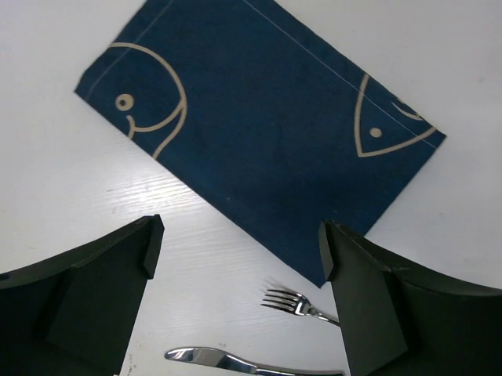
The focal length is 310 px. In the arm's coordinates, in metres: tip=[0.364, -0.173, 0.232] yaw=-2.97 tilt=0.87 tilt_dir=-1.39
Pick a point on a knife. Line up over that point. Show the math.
Knife: at (208, 356)
Spot straight below the gripper: (249, 203)
Error right in the picture ≈ -0.049 m
Error up in the picture ≈ -0.191 m
Picture right, in the arm's axes = (cos(yaw), sin(yaw)) = (cos(-2.97), sin(-2.97)) = (-0.985, -0.171)
Picture up, in the arm's axes = (-sin(yaw), cos(yaw)) = (0.171, -0.985)
Move = error right * picture right + error up * picture up = -0.049 * (-0.985, -0.171) + (-0.191) * (0.171, -0.985) = (0.016, 0.197) m
Goal = tip + move = (0.364, -0.173) + (0.016, 0.197) = (0.380, 0.024) m
Length of the move = sqrt(0.016^2 + 0.197^2) = 0.198 m
Lined up already (within 0.02 m)? 0.198 >= 0.02, so no
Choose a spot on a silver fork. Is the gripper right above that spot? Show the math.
Silver fork: at (290, 301)
Spot straight below the gripper: (249, 203)
Error right in the picture ≈ 0.051 m
Error up in the picture ≈ -0.118 m
Picture right, in the arm's axes = (cos(yaw), sin(yaw)) = (cos(-2.97), sin(-2.97)) = (-0.985, -0.171)
Picture up, in the arm's axes = (-sin(yaw), cos(yaw)) = (0.171, -0.985)
Move = error right * picture right + error up * picture up = 0.051 * (-0.985, -0.171) + (-0.118) * (0.171, -0.985) = (-0.070, 0.108) m
Goal = tip + move = (0.364, -0.173) + (-0.070, 0.108) = (0.294, -0.065) m
Length of the move = sqrt((-0.070)^2 + 0.108^2) = 0.129 m
Lined up (within 0.02 m)? 0.129 >= 0.02, so no
